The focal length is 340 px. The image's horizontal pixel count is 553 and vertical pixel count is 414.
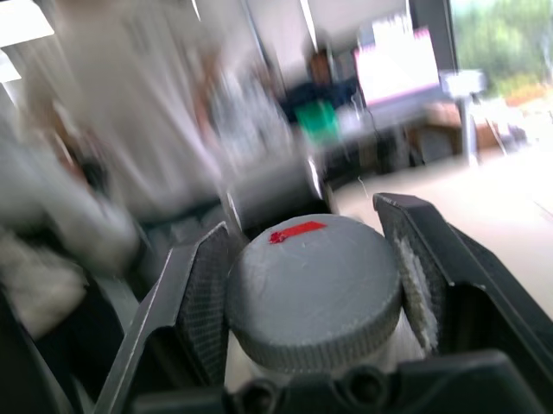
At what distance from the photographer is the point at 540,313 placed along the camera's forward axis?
2.44 inches

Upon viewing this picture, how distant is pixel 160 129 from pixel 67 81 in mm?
294

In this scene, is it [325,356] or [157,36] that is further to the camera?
[157,36]

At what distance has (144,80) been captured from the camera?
103.6 centimetres

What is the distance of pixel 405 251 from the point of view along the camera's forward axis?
7.7cm

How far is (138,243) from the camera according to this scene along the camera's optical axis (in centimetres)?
32.1

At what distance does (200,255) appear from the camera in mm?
82

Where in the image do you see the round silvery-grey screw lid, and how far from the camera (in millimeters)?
[312, 290], 81 millimeters

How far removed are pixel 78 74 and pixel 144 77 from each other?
0.19m

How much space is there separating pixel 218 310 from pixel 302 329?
0.074 feet

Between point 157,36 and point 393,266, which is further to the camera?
point 157,36

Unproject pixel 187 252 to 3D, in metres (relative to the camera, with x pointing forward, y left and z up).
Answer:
(0.081, 0.020, -0.011)

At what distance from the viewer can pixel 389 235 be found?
8.7 cm

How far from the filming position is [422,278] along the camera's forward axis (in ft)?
0.23

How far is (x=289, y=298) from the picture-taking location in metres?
0.08

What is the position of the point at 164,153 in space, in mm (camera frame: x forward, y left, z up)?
(1101, 351, 169)

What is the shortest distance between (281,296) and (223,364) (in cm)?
2.1
